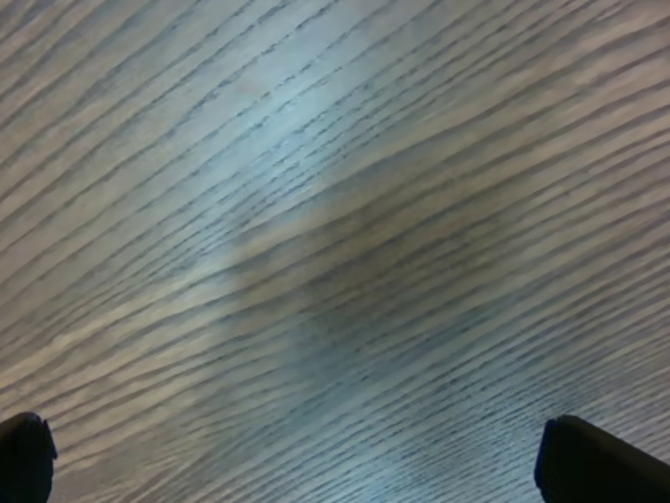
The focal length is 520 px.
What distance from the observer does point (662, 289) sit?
20.4 cm

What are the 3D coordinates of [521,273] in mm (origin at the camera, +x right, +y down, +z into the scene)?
(70, 8, 204)

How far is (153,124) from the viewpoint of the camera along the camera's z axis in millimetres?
196

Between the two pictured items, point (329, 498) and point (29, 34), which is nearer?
point (29, 34)

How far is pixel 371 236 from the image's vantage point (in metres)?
0.20

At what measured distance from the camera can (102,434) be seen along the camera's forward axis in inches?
8.60

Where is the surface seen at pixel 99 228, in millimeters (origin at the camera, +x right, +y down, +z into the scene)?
(-95, -9, 203)

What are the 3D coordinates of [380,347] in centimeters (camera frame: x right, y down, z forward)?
(1.8, 3.8, 21.0)

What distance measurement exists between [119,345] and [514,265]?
16.1 centimetres

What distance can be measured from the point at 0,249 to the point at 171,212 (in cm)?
7.5

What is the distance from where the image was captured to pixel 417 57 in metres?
0.19

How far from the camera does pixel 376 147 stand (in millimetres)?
196

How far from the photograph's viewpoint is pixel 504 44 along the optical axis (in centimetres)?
19.0

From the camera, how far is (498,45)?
0.19 meters

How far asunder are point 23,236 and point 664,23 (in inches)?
9.92

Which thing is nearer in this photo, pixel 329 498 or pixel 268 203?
pixel 268 203

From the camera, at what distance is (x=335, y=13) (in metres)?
0.19

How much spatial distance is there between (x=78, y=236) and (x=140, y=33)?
83 mm

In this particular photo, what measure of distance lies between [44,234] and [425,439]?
0.580 ft

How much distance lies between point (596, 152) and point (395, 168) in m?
0.07
